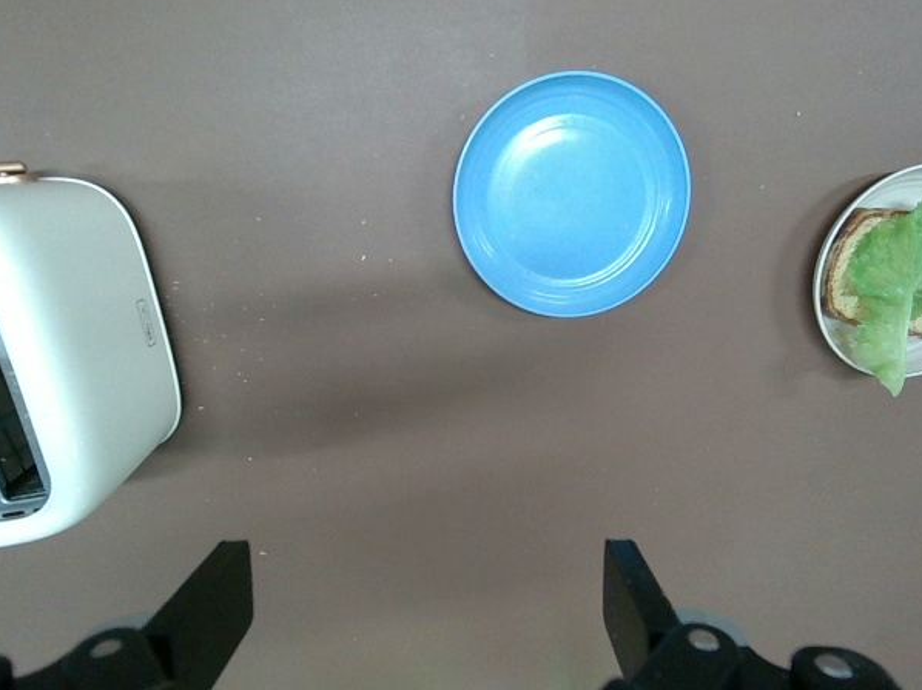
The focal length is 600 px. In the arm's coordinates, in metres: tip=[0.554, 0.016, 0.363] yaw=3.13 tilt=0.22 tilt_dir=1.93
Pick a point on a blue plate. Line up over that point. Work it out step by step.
Blue plate: pixel (571, 200)
Where the gripper would land: (421, 277)
Error right in the picture ≈ 0.128 m
Error up in the picture ≈ 0.063 m
Picture right, in the arm's axes = (cos(yaw), sin(yaw)) = (cos(3.13), sin(3.13)) = (-1.000, 0.012)
Picture up, in the arm's axes = (-sin(yaw), cos(yaw)) = (-0.012, -1.000)
Move = error right · picture right + error up · picture up = 0.128 · (-1.000, 0.012) + 0.063 · (-0.012, -1.000) = (-0.129, -0.061) m
New position = tip + move = (0.554, 0.016) + (-0.129, -0.061) = (0.425, -0.045) m
Length of the move = √((-0.129)² + (-0.061)²) = 0.143 m
Already lined up (within 0.02 m)? 0.143 ≥ 0.02, so no
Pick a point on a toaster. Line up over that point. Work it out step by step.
Toaster: pixel (73, 378)
Where the gripper would land: (421, 277)
Error right in the picture ≈ -0.217 m
Error up in the picture ≈ -0.024 m
Picture right, in the arm's axes = (cos(yaw), sin(yaw)) = (cos(3.13), sin(3.13)) = (-1.000, 0.012)
Picture up, in the arm's axes = (-sin(yaw), cos(yaw)) = (-0.012, -1.000)
Move = error right · picture right + error up · picture up = -0.217 · (-1.000, 0.012) + (-0.024) · (-0.012, -1.000) = (0.217, 0.021) m
New position = tip + move = (0.554, 0.016) + (0.217, 0.021) = (0.771, 0.037) m
Length of the move = √(0.217² + 0.021²) = 0.218 m
Already lined up (within 0.02 m)? 0.218 ≥ 0.02, so no
